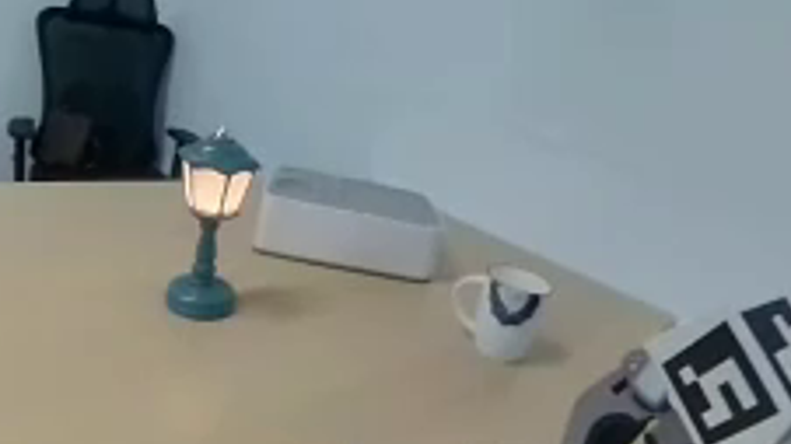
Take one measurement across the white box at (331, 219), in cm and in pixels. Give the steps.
Real span ≈ 24.5 cm
Edges: (263, 206), (438, 241)
Span in pixels = √((438 - 263)² + (241 - 206)²) = 178 px
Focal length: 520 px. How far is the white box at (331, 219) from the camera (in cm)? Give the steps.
Distance from the camera = focal length · real span / span in pixels = 520 · 24.5 / 178 = 71.6 cm
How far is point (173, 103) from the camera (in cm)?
202.3
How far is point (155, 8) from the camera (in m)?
1.870
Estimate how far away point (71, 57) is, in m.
1.734
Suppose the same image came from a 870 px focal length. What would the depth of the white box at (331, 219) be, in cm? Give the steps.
Distance from the camera = focal length · real span / span in pixels = 870 · 24.5 / 178 = 119.7 cm
